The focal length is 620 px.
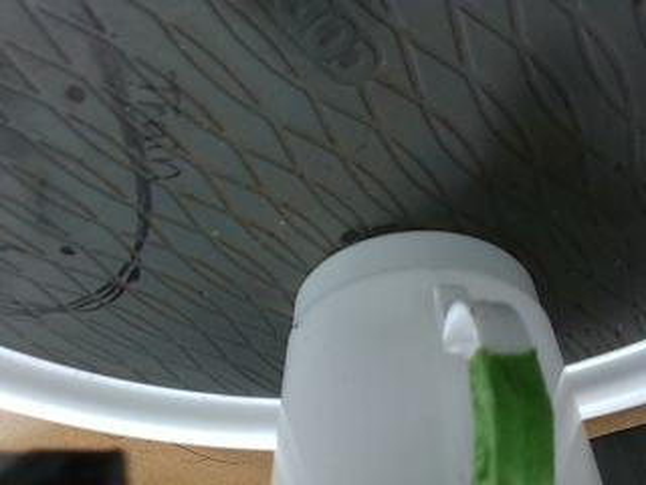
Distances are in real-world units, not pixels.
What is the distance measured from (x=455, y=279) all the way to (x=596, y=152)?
39mm

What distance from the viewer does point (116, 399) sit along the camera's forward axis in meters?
0.191

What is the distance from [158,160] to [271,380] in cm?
9.1

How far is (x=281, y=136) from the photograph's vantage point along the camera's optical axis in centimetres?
12.4

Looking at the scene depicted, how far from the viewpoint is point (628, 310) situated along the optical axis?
165 millimetres

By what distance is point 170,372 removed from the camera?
0.620 feet

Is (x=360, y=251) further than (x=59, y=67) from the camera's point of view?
Yes

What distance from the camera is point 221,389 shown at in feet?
0.644

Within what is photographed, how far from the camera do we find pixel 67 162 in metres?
0.128

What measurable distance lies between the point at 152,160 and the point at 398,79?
0.174 feet

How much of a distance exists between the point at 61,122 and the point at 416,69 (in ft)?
0.225

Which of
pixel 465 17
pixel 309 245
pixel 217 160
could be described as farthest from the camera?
pixel 309 245

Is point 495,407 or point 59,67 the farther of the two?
point 59,67

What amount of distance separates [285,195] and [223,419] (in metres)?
0.096

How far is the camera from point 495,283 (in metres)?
0.138

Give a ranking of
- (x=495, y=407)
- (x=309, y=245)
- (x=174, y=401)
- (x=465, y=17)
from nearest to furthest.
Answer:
1. (x=495, y=407)
2. (x=465, y=17)
3. (x=309, y=245)
4. (x=174, y=401)

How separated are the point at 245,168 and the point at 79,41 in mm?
39

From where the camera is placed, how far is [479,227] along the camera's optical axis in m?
0.143

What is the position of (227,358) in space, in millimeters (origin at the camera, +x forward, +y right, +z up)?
(185, -32, -35)

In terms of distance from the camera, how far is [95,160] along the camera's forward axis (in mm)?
128

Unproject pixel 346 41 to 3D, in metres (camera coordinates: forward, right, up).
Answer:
(0.108, 0.002, 0.035)

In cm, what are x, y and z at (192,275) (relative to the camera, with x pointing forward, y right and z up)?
(15.6, -3.6, -0.9)

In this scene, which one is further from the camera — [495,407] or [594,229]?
[594,229]
